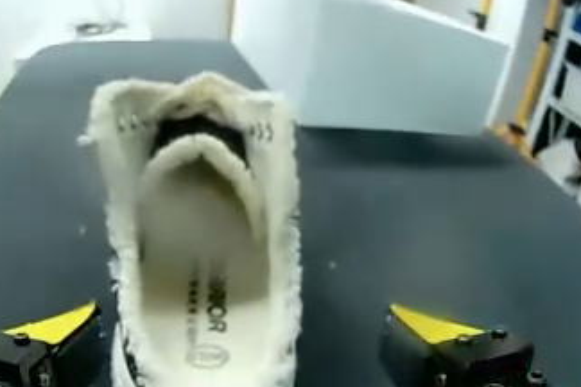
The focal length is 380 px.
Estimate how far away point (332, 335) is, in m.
0.182
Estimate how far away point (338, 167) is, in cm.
33.3
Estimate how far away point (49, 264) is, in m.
0.197
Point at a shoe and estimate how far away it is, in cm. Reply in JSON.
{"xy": [196, 154], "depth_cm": 16.1}
